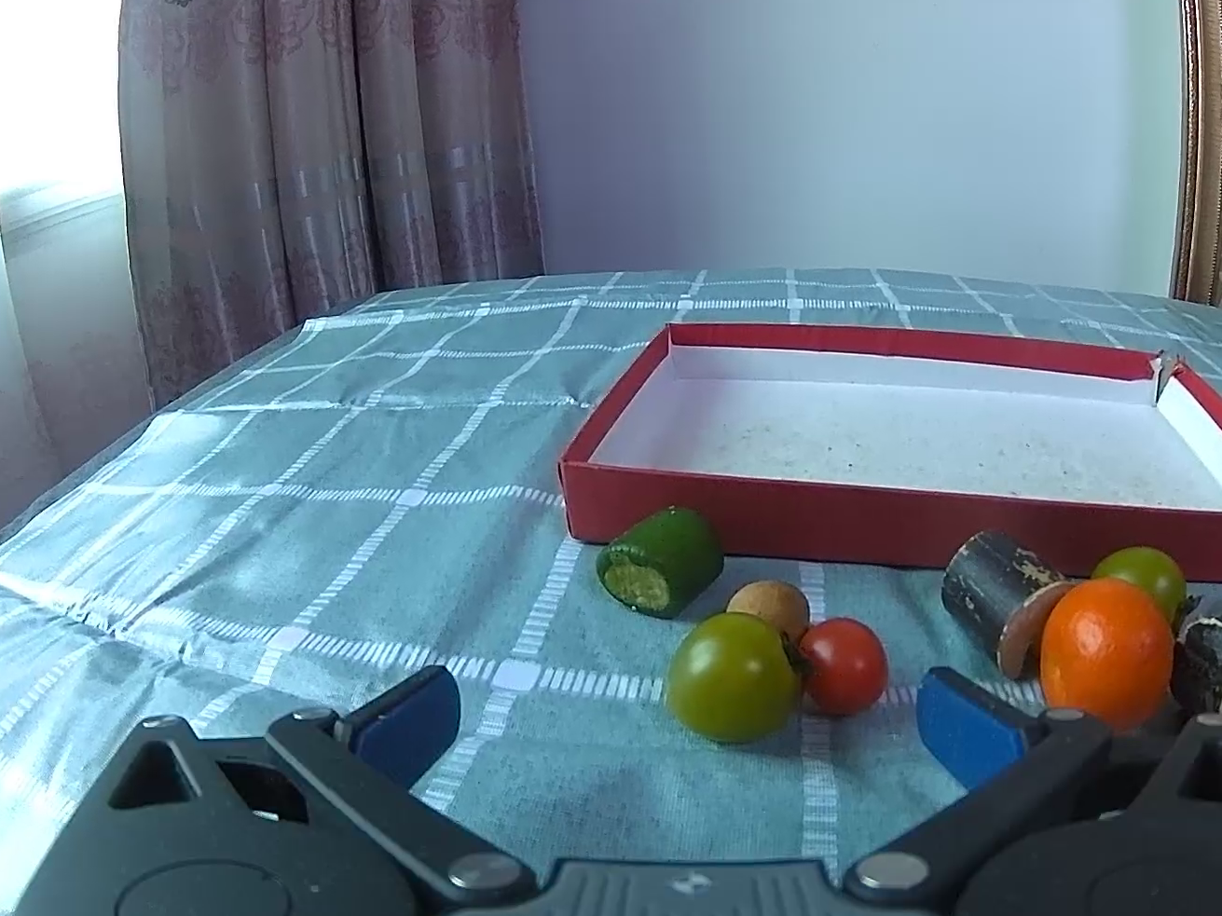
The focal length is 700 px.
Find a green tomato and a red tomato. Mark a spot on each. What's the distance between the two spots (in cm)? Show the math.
Green tomato: pixel (733, 680), depth ≈ 16.8 cm
Red tomato: pixel (846, 655), depth ≈ 17.8 cm
Gap across the image ≈ 3.1 cm
Depth gap = 17.8 - 16.8 = 1.0 cm
Total distance = √(gap across the image² + depth gap²) = √(3.1² + 1.0²) = 3.3 cm
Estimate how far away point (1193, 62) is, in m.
0.671
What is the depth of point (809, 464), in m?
0.309
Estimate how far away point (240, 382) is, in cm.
48.9
